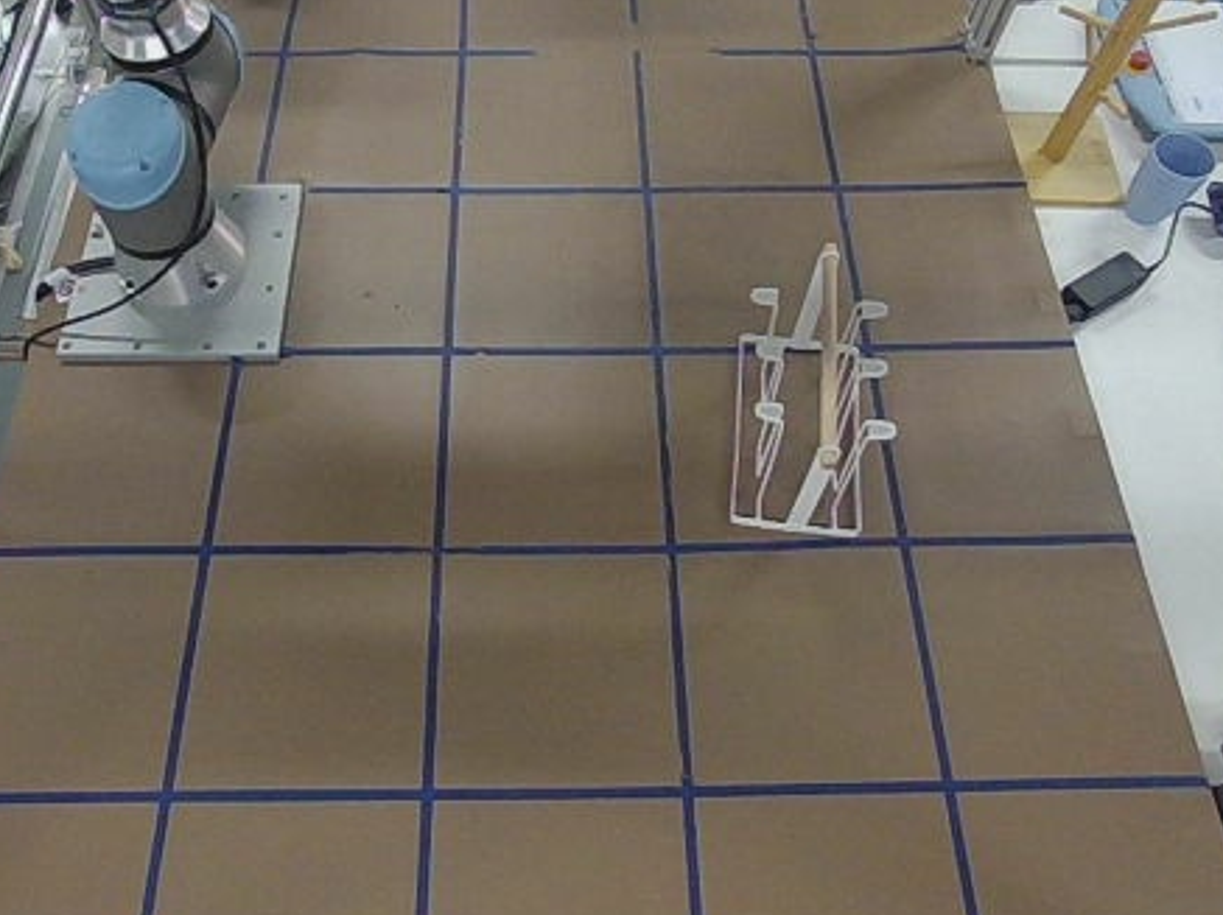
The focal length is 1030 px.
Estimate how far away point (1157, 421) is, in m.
1.22
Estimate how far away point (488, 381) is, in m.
1.16
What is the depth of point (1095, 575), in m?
1.04
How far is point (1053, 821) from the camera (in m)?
0.93
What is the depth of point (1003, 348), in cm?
117.8
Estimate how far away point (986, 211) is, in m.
1.27
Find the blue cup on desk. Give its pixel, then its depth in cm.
(1174, 166), 130.3 cm
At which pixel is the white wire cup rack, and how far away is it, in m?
(799, 407), 1.138 m
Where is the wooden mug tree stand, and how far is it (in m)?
(1073, 158), 1.400 m
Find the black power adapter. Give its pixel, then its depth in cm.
(1112, 278), 129.3 cm
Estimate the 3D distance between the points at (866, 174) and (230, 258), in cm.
78.5
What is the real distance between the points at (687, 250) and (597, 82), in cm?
30.4
